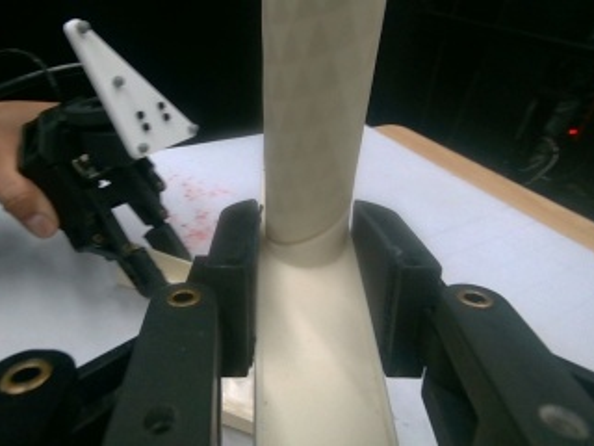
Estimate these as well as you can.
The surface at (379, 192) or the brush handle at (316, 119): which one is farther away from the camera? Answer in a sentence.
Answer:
Comparing how far the surface at (379, 192) and the brush handle at (316, 119) are from the camera, the farther is the surface at (379, 192).
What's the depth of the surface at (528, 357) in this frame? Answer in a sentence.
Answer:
As far as I can tell, the surface at (528, 357) is 6.0 cm from the camera.
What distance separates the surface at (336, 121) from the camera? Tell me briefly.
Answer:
The surface at (336, 121) is at a depth of 7.8 cm.
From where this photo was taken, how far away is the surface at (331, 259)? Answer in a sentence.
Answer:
The distance between the lens and the surface at (331, 259) is 9.9 cm.
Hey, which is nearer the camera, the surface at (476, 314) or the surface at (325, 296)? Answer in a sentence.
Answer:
Comparing the surface at (476, 314) and the surface at (325, 296), the smaller distance from the camera belongs to the surface at (476, 314).
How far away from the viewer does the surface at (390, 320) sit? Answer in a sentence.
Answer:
The distance between the lens and the surface at (390, 320) is 8.2 cm.
